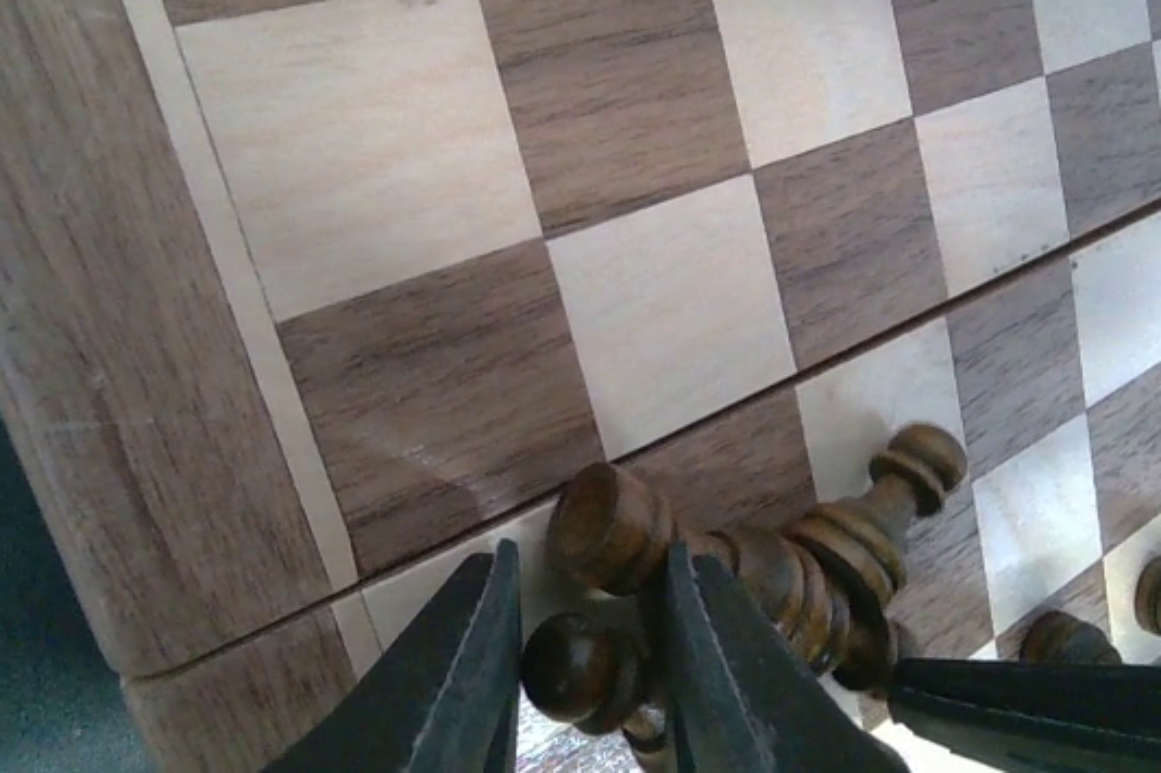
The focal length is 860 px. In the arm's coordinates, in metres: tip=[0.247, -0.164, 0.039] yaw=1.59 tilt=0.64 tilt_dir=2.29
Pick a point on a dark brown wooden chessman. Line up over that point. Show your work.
Dark brown wooden chessman: at (571, 665)
Going straight down, the gripper lands at: (594, 599)
Error right in the image ~ -0.006 m
Error up in the image ~ -0.005 m
Image right, in the arm's axes = (cos(yaw), sin(yaw)) = (cos(1.59), sin(1.59)) = (-0.019, 1.000)
Image up, in the arm's axes = (-sin(yaw), cos(yaw)) = (-1.000, -0.019)
Move = error right * image right + error up * image up = -0.006 * (-0.019, 1.000) + (-0.005) * (-1.000, -0.019) = (0.005, -0.006) m
New position = tip + move = (0.247, -0.164) + (0.005, -0.006) = (0.252, -0.170) m
Length of the move = sqrt(0.005**2 + (-0.006)**2) = 0.008 m
Already lined up (within 0.02 m)? 0.008 < 0.02, so yes
